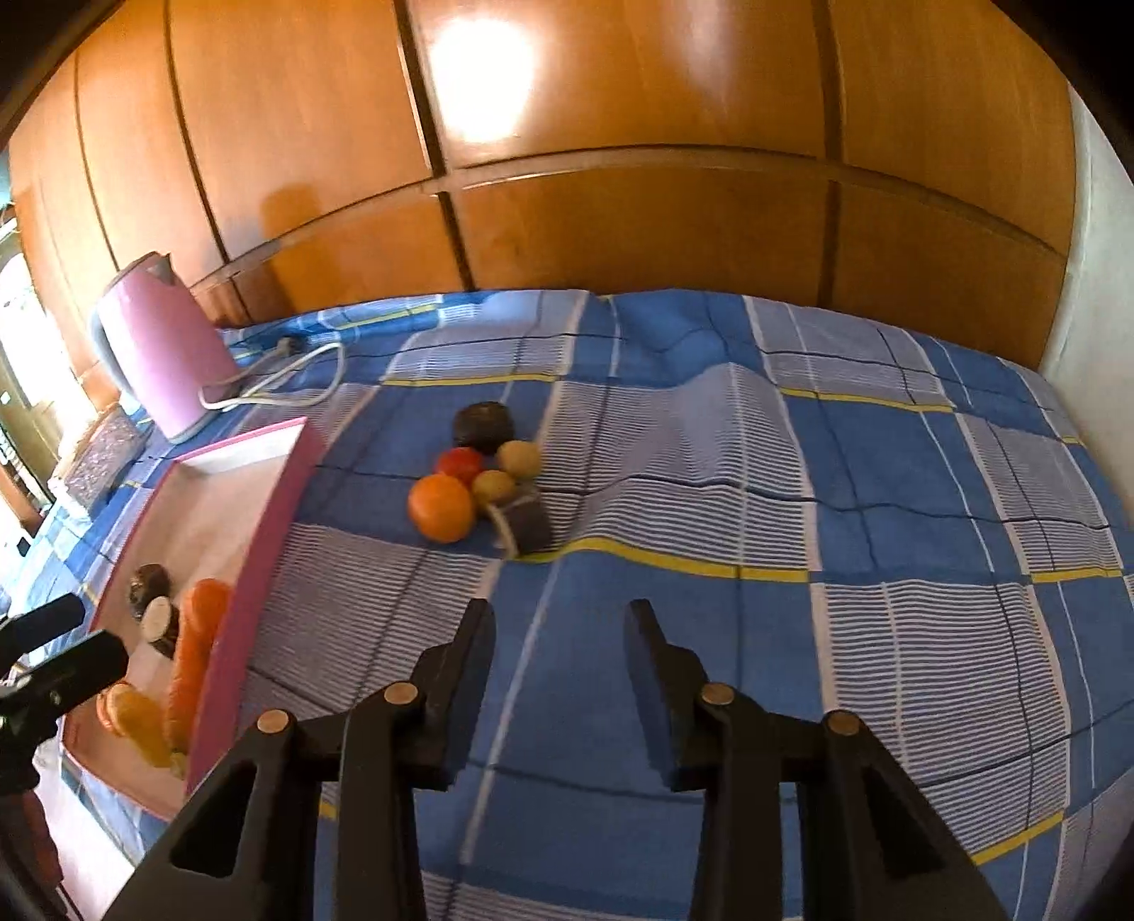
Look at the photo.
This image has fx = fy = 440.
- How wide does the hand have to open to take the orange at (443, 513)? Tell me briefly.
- 3.4 centimetres
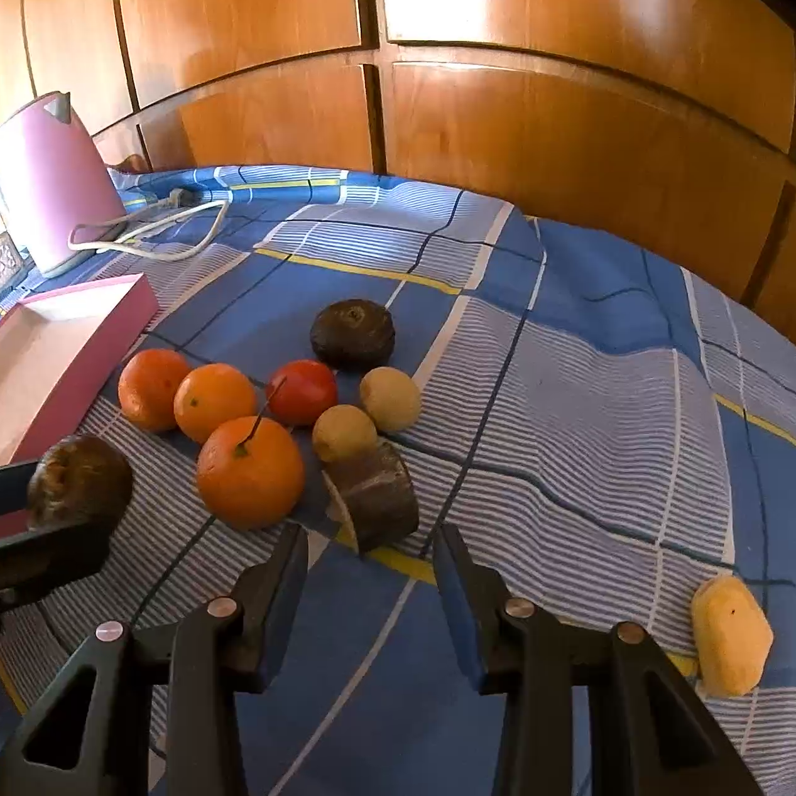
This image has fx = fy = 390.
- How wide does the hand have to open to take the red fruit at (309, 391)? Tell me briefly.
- 2.9 centimetres
